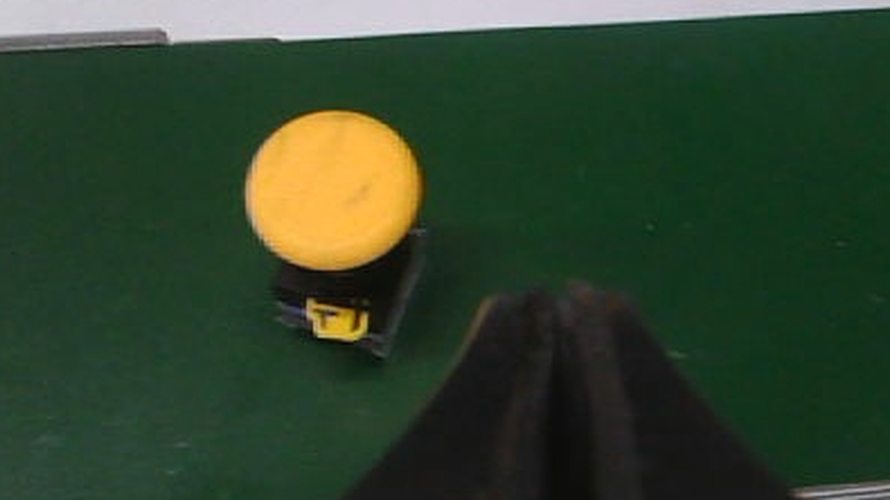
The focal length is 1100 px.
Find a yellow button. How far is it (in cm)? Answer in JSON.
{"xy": [334, 181], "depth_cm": 25.5}
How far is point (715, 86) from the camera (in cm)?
34.9
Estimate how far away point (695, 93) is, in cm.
34.8
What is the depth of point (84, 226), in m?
0.312
